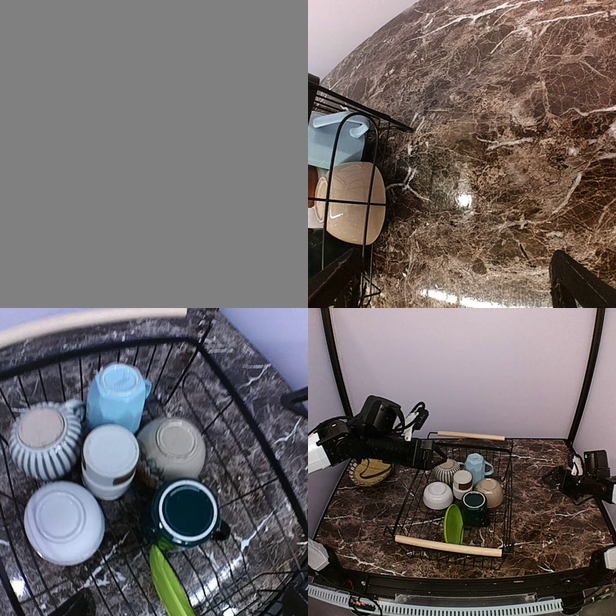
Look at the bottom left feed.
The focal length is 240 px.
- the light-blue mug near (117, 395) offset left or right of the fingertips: 7.9 centimeters left
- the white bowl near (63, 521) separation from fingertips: 20.3 centimeters
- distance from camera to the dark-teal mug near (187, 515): 26.2 centimeters
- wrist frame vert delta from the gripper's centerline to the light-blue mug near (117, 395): 6.7 centimeters up
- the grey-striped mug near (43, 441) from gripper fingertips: 23.6 centimeters
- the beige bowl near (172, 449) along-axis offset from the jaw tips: 23.2 centimeters
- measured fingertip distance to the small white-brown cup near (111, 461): 19.3 centimeters
